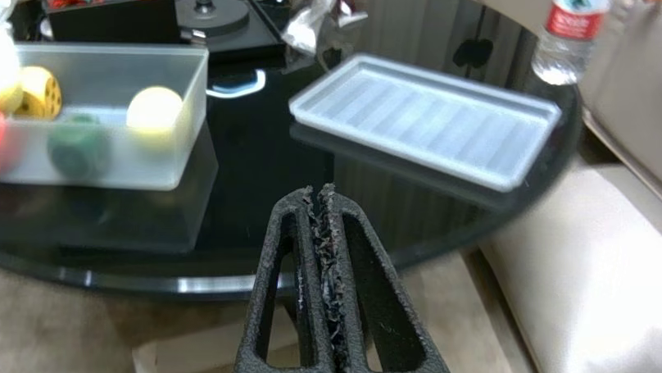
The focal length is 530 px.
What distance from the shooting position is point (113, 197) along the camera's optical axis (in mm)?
498

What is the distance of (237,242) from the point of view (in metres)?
0.458

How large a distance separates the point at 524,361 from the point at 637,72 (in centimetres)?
57.9

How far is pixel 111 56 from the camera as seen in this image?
23.14 inches

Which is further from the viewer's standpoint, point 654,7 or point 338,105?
point 654,7

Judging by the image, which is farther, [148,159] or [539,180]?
[539,180]

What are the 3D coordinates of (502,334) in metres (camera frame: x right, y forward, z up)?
(0.282, 0.917, -0.247)

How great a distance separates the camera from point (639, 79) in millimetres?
1067

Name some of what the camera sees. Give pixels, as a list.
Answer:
- clear box (67,138)

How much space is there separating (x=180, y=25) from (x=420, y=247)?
508 mm

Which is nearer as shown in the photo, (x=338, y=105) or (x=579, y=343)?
(x=338, y=105)

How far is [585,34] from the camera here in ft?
2.227

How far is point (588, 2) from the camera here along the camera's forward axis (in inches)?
25.85

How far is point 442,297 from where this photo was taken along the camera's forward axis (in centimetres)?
97.0

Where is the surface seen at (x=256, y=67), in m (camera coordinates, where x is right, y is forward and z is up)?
(-0.103, 0.729, 0.161)

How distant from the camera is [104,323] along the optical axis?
0.867 metres

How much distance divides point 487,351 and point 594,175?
0.416 metres

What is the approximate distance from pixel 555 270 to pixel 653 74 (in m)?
0.421
